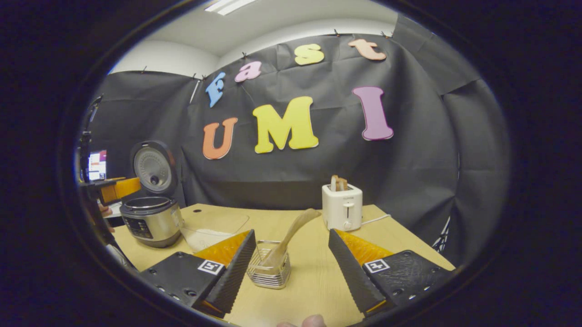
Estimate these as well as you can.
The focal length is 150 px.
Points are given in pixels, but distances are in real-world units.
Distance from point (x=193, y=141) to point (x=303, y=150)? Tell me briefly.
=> Straight line: 878 mm.
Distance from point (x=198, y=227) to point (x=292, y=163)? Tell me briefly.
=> Straight line: 564 mm.
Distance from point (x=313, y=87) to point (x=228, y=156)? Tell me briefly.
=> Straight line: 666 mm.
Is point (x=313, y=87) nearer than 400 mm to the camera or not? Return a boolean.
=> false
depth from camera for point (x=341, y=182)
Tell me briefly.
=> Its depth is about 538 mm.
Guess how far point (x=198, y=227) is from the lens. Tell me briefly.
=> Close to 530 mm.
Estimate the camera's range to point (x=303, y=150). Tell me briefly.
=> Roughly 695 mm from the viewpoint.
